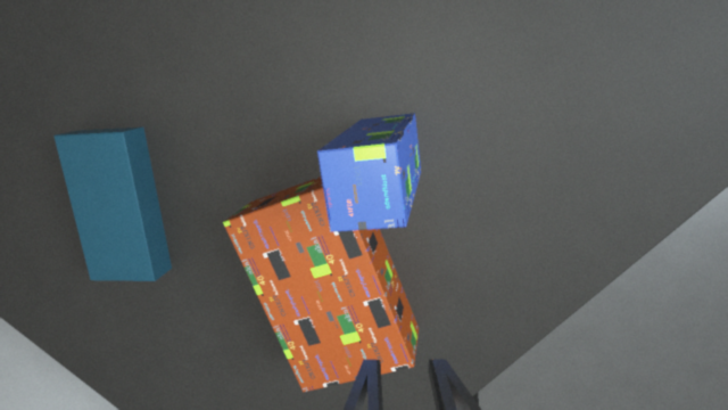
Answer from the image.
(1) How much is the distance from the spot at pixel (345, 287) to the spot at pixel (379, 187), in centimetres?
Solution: 11.4
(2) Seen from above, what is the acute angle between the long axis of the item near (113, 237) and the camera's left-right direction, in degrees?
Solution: 86
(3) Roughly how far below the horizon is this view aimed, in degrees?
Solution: 70
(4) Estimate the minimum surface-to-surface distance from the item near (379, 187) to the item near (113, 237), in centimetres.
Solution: 16.7
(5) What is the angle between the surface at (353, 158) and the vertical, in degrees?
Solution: 90
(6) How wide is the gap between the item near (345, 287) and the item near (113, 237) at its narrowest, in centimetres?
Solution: 7.8
